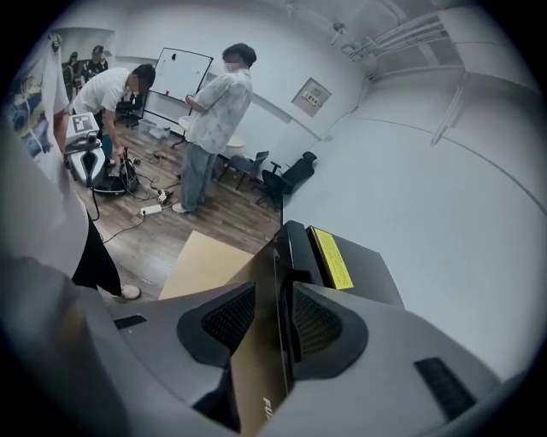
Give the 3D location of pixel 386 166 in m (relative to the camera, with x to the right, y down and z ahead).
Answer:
(0.999, -0.476, 0.891)

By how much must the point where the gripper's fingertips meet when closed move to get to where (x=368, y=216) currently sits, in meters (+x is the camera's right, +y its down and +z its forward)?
(0.772, -0.076, 0.811)

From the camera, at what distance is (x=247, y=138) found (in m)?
2.204

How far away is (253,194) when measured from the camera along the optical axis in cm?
234.8

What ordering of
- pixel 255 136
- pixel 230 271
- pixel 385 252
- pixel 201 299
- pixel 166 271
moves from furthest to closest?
pixel 255 136 > pixel 166 271 > pixel 385 252 > pixel 230 271 > pixel 201 299

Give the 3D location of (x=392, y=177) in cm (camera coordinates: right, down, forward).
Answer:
(96.7, -34.6, 81.3)

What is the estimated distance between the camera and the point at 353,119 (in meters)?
1.584

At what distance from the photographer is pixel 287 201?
96.83 inches

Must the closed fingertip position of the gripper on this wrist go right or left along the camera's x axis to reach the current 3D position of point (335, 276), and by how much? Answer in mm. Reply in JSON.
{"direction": "right", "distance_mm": 71}

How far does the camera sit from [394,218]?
0.715 meters

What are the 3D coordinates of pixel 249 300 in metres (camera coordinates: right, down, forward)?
(-0.020, 0.064, 0.090)

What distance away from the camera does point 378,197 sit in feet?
2.929

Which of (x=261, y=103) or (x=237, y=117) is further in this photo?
(x=261, y=103)

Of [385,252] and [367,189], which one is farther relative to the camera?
[367,189]

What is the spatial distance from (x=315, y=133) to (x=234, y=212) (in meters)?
2.031

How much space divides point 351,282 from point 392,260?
0.837m

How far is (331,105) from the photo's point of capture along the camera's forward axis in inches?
67.66

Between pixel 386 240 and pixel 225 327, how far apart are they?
1030mm

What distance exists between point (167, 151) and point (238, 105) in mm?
1832

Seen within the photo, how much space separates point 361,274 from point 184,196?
1.594 m

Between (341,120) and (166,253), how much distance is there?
317.2 cm

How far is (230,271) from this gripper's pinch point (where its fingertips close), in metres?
0.499

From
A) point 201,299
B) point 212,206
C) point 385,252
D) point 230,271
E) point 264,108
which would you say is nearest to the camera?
point 201,299

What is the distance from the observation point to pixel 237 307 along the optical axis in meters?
0.075

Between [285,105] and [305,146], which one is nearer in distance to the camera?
[285,105]

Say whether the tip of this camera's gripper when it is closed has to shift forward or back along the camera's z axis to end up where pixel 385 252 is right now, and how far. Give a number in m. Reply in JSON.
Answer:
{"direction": "forward", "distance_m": 0.587}

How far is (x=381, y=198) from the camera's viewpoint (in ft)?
2.823
